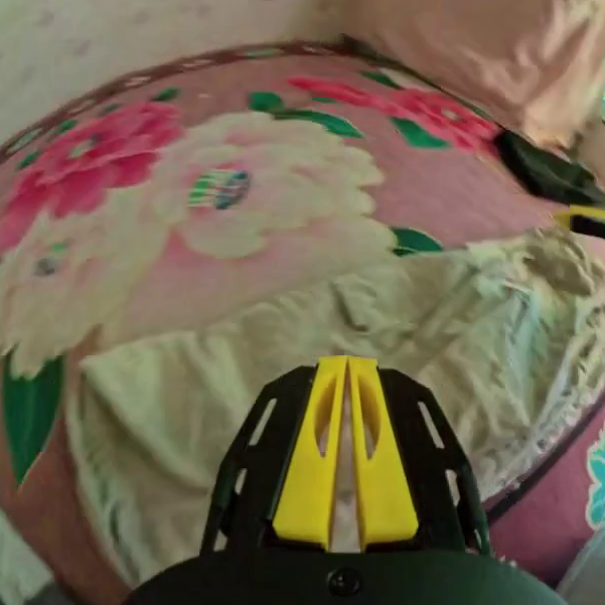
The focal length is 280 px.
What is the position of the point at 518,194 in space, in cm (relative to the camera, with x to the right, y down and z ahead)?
(48.3, -28.2, 52.4)

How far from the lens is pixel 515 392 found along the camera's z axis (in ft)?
0.74

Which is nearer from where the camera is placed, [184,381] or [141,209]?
[184,381]

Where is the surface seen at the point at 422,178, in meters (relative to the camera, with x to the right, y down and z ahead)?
(0.215, -0.245, 0.491)

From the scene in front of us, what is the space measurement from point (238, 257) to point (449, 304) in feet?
0.86

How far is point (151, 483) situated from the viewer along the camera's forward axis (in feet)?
0.65

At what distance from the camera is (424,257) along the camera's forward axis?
0.36 m

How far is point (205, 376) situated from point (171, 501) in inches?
4.68

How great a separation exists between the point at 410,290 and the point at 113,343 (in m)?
0.35

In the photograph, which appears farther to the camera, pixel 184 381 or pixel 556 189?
pixel 556 189

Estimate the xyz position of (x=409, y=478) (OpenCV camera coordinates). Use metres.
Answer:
(0.027, 0.045, 0.060)

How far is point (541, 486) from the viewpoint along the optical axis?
19.9 centimetres

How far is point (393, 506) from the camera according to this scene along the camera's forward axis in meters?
0.05

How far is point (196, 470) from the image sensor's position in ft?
0.68

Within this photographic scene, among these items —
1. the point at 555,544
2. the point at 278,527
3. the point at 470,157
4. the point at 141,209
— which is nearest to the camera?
the point at 278,527

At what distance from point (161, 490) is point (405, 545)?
0.774 ft

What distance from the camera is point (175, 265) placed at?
35.4 cm

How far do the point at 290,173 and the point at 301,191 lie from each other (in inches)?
2.27

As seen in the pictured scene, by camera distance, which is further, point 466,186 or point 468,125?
point 468,125

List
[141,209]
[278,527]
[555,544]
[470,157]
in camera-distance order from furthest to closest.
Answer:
[470,157] → [141,209] → [555,544] → [278,527]

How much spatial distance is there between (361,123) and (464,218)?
1.179 feet

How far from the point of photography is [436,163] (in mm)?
537

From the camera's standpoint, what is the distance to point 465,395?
0.742 ft
